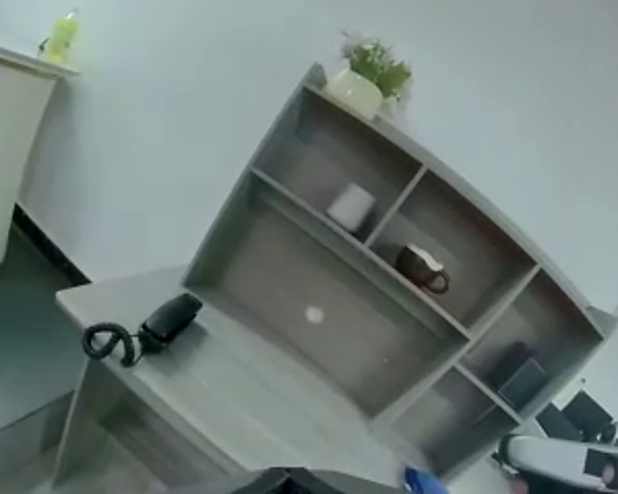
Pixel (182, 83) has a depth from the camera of 91.9 centimetres.
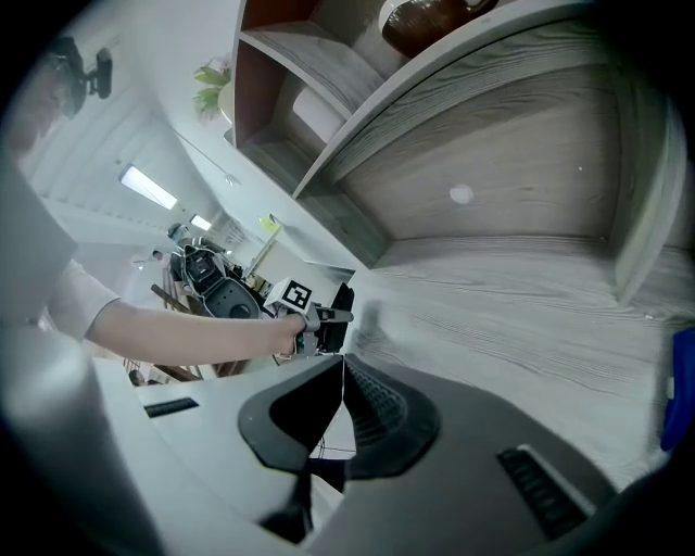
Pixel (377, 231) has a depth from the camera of 56.2 centimetres.
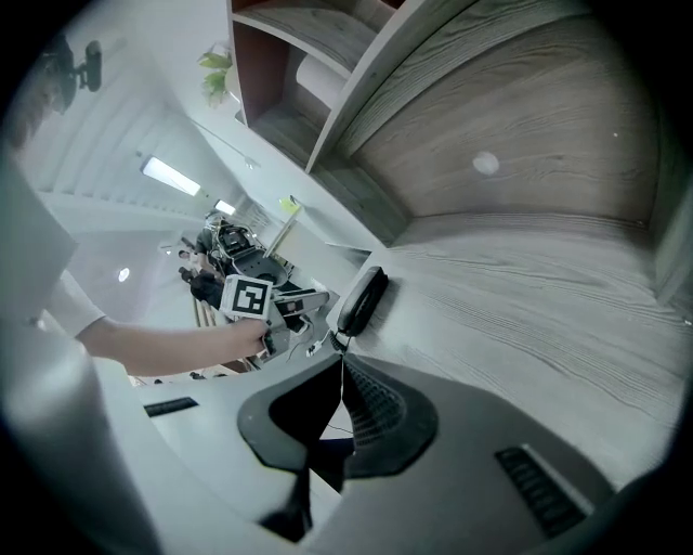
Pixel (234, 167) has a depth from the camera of 178.7 centimetres.
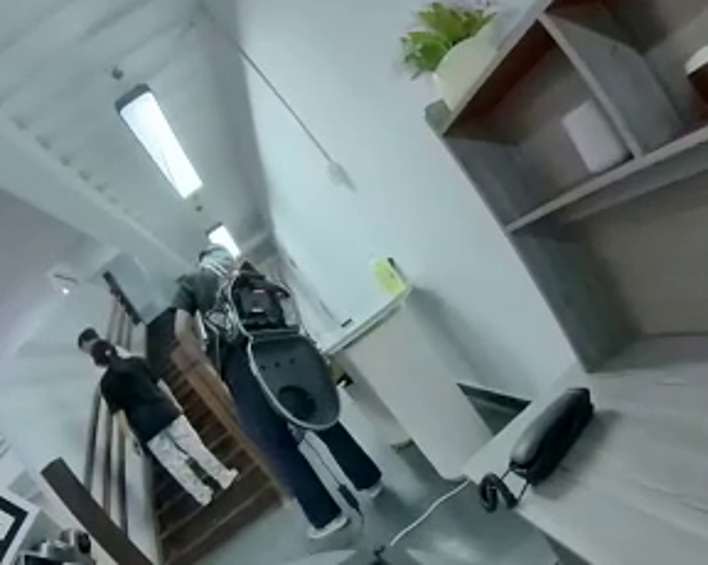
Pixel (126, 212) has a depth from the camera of 299.2 centimetres.
